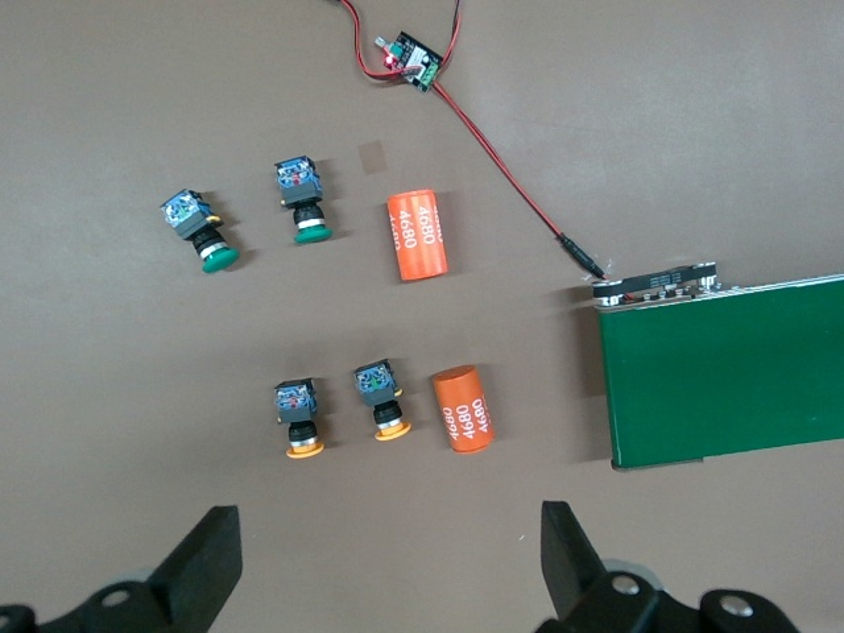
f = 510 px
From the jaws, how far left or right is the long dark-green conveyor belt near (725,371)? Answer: Right 27.9 centimeters
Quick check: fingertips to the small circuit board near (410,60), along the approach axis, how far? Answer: About 34.3 centimeters
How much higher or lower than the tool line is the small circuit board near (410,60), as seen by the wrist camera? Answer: Up 28.2 centimeters
